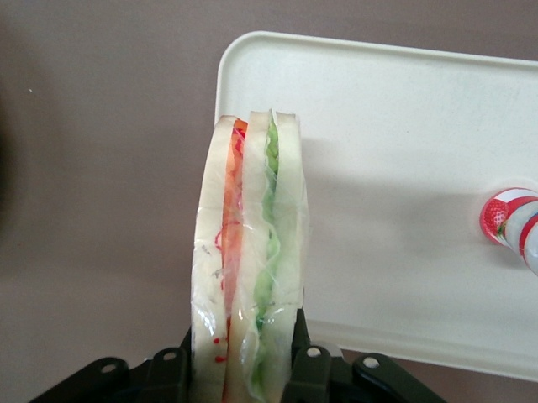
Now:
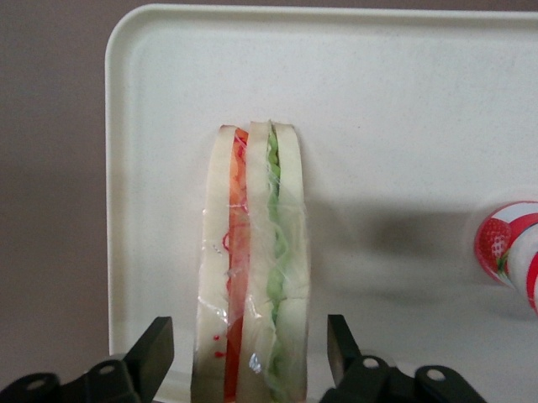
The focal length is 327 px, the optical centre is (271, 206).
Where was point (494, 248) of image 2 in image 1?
[496, 219]
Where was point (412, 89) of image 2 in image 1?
[447, 106]
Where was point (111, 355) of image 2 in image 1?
hidden
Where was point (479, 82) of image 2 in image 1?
[494, 104]
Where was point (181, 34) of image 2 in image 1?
[278, 53]
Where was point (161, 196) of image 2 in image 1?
hidden
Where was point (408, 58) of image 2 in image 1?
[447, 84]
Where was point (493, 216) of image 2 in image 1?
[495, 197]
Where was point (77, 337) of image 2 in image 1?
[169, 286]
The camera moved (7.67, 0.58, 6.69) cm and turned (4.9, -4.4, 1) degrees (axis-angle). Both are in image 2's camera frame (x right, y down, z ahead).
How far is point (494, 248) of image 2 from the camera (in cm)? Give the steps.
In image 1: (496, 219)
Lens distortion: small
Corrected for the turn = (496, 219) rotated by (-4.9, 4.4, -1) degrees = (537, 244)
Shift in x = 537 − 494 = 43 px
Pixels from centre = 537 − 271 = 266 px
Depth = (focal length × move right − pixels from centre × move ahead) / shift = (327 × 7.67 − 266 × 6.69) / 43 = (2508.09 − 1779.54) / 43 = 728.55 / 43 = 16.9 cm
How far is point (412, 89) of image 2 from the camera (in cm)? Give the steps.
In image 1: (447, 106)
Lens distortion: small
Corrected for the turn = (447, 106) rotated by (-4.9, 4.4, -1) degrees = (475, 129)
Shift in x = 475 − 412 = 63 px
Pixels from centre = 475 − 271 = 204 px
Depth = (focal length × move right − pixels from centre × move ahead) / shift = (327 × 7.67 − 204 × 6.69) / 63 = (2508.09 − 1364.76) / 63 = 1143.33 / 63 = 18.1 cm
